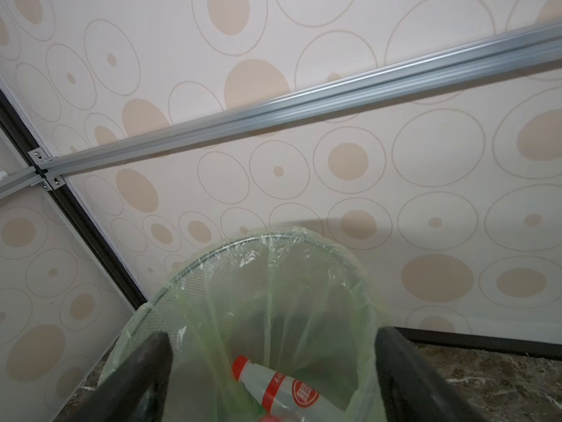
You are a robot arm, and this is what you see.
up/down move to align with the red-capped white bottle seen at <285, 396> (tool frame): 267 millimetres down
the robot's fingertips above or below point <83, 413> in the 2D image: above
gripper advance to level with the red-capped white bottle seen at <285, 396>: 121 millimetres
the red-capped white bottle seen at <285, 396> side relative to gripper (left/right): right
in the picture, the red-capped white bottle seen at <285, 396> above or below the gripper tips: below
